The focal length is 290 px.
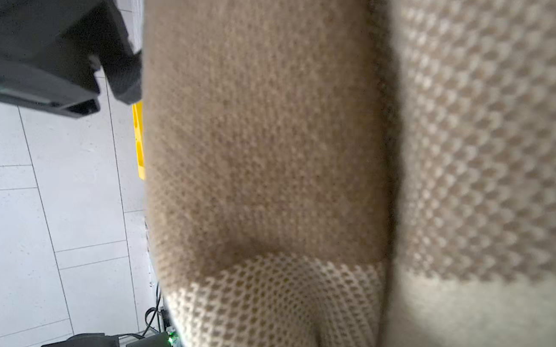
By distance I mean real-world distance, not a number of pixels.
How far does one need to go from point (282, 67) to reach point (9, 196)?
70.6 centimetres

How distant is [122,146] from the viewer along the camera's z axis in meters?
0.620

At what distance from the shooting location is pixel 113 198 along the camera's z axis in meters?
0.629

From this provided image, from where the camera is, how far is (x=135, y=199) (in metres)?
0.645

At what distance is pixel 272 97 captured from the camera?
0.183 ft

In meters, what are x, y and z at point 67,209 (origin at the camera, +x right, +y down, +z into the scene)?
(-0.418, 0.072, 0.598)

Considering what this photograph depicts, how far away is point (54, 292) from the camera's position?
2.003 ft

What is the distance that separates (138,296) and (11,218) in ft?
0.929

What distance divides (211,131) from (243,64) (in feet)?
0.044

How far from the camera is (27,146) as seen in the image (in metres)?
0.556

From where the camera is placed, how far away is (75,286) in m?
0.625

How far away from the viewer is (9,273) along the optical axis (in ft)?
1.882

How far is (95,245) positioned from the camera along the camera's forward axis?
24.68 inches

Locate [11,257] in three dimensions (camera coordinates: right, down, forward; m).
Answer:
(-0.509, 0.154, 0.572)

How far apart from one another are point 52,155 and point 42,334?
0.361m

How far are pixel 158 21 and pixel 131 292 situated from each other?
0.749m

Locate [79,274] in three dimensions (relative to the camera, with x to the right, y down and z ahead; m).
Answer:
(-0.421, 0.204, 0.624)
